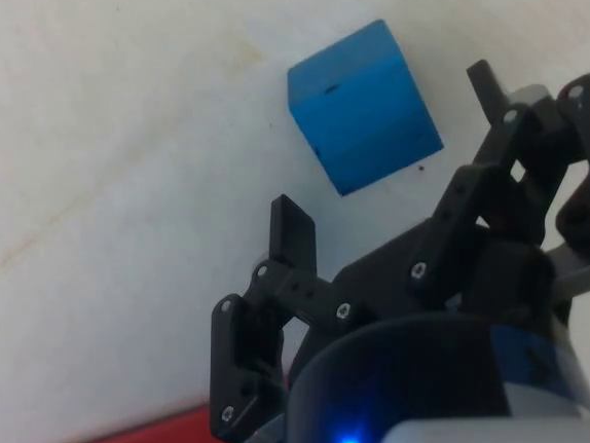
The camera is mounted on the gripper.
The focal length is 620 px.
### Tell me if the blue cube located at [365, 106] is nearer to the camera than 10cm. (yes/no)
no

### From the camera's point of view, is the point at [142, 415] or the point at [4, 10] farther away?
It would be the point at [142, 415].

### checking depth order, the point at [12, 205] or the point at [284, 45] nearer the camera?
the point at [284, 45]

### Straight-line distance, the point at [552, 43] to the blue cube located at [365, 106]?
Around 10.9cm, point to point.

### Does the point at [53, 141] fall at a range of less than 80cm from the camera? (yes/no)
yes

### Is it more than 10cm from the camera to the point at [552, 43]? (yes/no)
yes

### Estimate the distance between the camera and the point at [179, 95].
Estimated at 30.2cm.

### For the log: distance between the point at [4, 10] and the point at [53, 141]?
Around 6.4cm.

